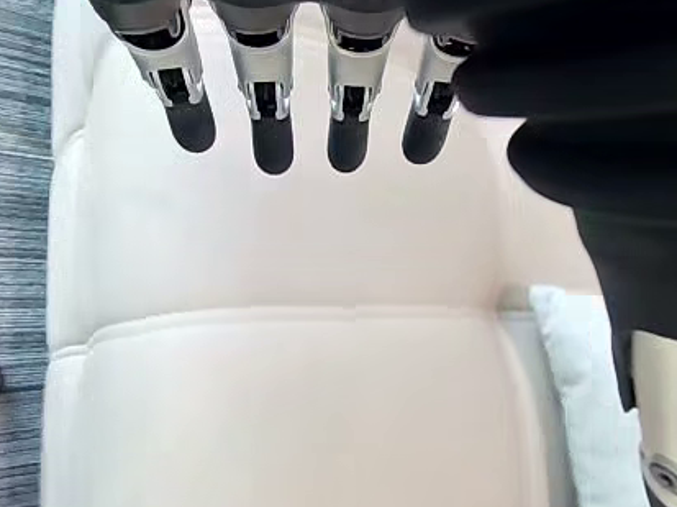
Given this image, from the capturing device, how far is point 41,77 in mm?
649

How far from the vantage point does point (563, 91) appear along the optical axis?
0.059 meters

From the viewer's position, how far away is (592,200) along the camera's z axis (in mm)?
65

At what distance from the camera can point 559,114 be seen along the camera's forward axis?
6.2cm

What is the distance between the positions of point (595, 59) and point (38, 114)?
28.60 inches

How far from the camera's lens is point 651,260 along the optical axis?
63 mm

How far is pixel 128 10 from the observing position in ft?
0.306

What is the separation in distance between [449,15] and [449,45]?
0.038 meters

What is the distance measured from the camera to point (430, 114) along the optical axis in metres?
0.154

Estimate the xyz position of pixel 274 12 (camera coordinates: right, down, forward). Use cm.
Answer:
(-1.3, -4.8, 9.8)

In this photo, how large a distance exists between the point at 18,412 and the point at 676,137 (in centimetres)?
67.6

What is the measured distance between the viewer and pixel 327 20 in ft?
0.360

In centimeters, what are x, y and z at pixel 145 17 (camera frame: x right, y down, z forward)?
(-3.7, -4.6, 9.7)

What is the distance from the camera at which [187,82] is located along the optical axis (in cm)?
14.1

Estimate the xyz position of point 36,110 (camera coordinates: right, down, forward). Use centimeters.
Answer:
(-37.5, -17.9, 64.0)
